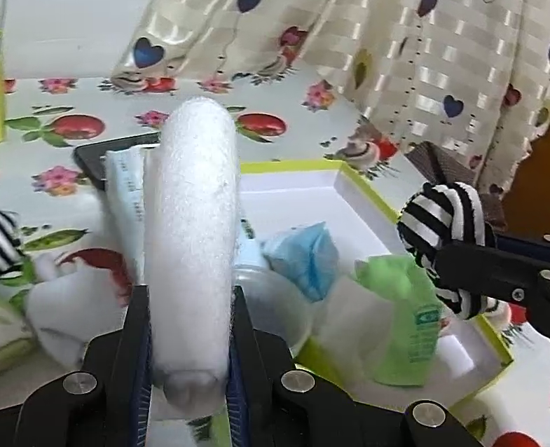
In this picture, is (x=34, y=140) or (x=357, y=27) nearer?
(x=34, y=140)

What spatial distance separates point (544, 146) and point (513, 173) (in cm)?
11.3

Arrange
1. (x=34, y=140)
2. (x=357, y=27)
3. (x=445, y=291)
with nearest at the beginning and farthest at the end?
(x=445, y=291) → (x=34, y=140) → (x=357, y=27)

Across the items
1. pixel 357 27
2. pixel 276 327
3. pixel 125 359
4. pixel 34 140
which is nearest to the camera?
pixel 125 359

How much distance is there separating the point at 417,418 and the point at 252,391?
0.110ft

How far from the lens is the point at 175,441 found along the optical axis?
0.222 metres

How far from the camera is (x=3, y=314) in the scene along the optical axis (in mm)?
218

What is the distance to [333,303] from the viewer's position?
0.263 meters

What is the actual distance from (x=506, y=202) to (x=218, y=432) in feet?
3.466

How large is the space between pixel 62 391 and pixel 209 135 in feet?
0.209

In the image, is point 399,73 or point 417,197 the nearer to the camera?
point 417,197

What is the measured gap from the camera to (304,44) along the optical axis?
661 mm

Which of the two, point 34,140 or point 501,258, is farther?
point 34,140

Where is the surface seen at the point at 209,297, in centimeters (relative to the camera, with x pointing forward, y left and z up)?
(9.6, 1.4, -1.7)

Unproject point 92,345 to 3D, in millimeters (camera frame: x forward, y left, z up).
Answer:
(87, 39, -28)

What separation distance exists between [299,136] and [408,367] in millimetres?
365

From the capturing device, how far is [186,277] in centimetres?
9.5

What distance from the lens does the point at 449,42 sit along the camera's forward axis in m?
0.775

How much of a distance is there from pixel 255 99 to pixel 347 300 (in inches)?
17.99

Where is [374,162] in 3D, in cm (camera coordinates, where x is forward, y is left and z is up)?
(52.6, -12.6, 7.4)

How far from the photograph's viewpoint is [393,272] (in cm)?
34.0

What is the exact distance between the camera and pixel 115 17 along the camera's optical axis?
1.774ft

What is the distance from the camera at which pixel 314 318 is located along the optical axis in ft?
0.872
